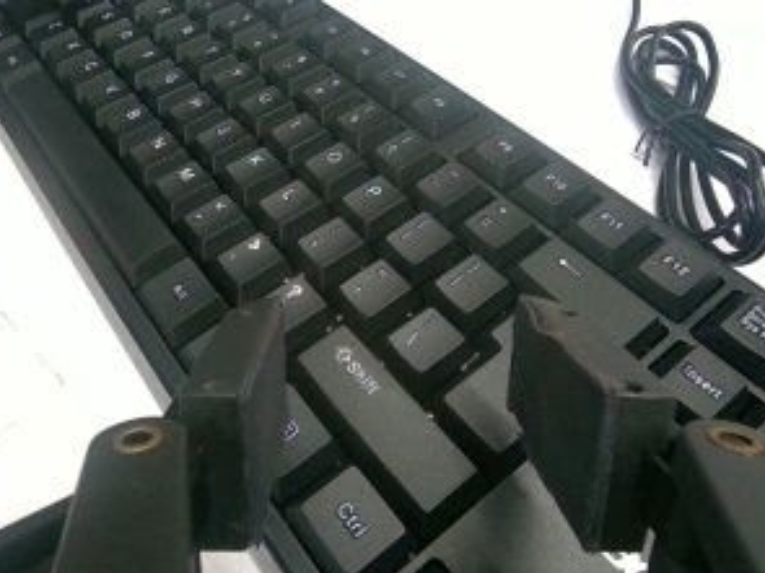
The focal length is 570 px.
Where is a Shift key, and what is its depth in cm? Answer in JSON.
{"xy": [421, 473], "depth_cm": 11.5}
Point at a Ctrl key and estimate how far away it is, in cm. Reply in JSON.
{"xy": [351, 532], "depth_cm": 11.0}
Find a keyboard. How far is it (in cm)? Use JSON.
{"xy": [260, 162], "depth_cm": 16.9}
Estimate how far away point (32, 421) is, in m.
0.148
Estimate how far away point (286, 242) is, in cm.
15.4
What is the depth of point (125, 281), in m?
0.154
